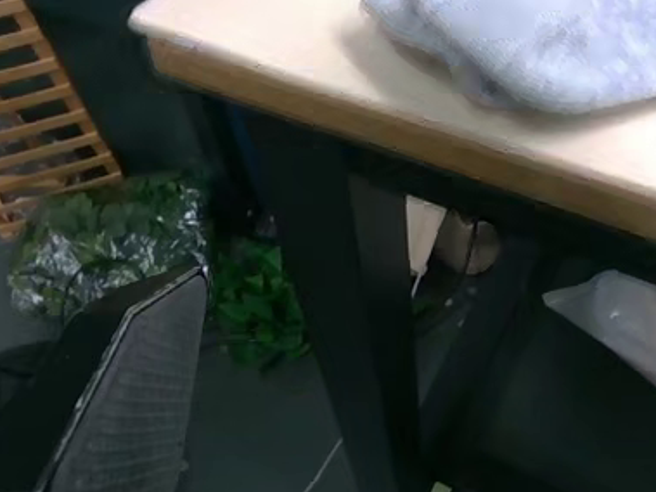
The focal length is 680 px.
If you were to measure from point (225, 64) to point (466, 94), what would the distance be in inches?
3.79

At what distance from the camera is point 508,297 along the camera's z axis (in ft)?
3.189

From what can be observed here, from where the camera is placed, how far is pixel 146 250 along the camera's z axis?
1.012 m

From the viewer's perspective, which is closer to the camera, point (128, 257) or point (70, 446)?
point (70, 446)

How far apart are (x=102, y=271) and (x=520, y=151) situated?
0.888 meters

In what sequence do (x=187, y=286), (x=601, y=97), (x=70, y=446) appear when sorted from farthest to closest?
(x=601, y=97) > (x=187, y=286) > (x=70, y=446)

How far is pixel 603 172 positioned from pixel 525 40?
4.4cm

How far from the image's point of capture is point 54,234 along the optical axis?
102.8 centimetres

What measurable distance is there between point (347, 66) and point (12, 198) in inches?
38.88

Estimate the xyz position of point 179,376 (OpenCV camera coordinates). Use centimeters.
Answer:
(-1.9, 1.7, 9.0)

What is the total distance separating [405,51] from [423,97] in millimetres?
26

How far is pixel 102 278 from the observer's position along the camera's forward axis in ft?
3.276

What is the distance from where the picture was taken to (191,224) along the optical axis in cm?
102.7

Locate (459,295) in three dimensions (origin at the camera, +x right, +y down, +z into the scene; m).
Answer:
(0.204, 0.076, 1.053)

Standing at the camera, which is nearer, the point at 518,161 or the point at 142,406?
the point at 142,406

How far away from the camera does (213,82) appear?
268 millimetres

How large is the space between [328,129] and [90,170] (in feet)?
3.085

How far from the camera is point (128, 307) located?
0.079m

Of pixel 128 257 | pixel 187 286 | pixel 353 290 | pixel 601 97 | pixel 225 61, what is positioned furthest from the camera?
pixel 128 257

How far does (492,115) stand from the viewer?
0.210 m

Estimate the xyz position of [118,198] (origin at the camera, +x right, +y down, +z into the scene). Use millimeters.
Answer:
(-321, -73, 1066)

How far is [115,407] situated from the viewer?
0.070 metres

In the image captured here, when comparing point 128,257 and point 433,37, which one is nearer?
point 433,37
